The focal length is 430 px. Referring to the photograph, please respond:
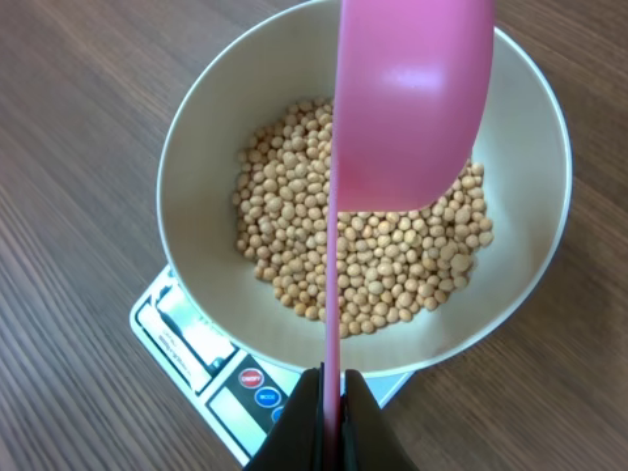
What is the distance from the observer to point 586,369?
21.9 centimetres

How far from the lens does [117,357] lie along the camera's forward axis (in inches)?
11.15

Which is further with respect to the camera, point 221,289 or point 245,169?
point 245,169

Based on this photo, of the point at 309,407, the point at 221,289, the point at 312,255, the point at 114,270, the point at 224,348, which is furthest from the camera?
the point at 114,270

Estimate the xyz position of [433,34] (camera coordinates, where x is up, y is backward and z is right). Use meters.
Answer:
(0.046, -0.095, 0.027)

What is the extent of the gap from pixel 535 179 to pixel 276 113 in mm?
136

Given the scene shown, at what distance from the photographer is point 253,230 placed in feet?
0.727

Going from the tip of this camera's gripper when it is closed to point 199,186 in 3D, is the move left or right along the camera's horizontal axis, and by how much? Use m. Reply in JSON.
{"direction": "left", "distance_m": 0.059}

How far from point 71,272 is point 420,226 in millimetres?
249

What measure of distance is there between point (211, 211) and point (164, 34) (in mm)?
217

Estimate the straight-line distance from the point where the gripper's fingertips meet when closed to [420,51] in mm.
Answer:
79

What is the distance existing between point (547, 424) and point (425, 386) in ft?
0.213

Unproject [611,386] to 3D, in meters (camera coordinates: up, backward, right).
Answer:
(-0.080, -0.215, 0.157)

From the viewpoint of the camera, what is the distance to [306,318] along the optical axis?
20.9 cm

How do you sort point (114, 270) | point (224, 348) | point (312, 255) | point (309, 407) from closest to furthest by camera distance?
point (309, 407)
point (312, 255)
point (224, 348)
point (114, 270)

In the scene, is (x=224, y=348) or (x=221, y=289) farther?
(x=224, y=348)

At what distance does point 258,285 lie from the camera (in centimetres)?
21.6

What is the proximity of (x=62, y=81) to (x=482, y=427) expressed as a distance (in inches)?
15.89

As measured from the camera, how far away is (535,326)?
0.230m

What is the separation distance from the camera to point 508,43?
16.5cm

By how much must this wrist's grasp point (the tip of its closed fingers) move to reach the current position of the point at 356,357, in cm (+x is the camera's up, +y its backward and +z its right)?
(-1.4, -7.4, 1.3)

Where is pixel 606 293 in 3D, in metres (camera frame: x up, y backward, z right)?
(-0.032, -0.227, 0.163)

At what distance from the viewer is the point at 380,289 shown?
20.3 centimetres

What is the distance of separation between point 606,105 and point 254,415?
282 millimetres

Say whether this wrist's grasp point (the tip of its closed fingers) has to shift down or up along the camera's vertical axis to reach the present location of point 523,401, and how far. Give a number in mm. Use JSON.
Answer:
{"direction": "down", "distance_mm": 55}

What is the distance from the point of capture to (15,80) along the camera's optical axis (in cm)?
37.3
